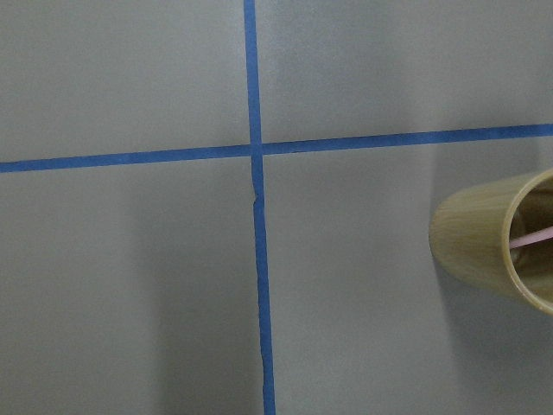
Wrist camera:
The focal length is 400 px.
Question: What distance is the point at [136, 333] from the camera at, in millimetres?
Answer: 357 mm

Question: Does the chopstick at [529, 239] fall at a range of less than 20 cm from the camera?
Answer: Nope

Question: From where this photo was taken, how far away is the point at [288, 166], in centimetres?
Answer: 34.9 cm

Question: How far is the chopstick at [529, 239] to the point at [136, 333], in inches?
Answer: 12.5 in

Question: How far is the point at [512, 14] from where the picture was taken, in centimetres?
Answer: 33.6 cm

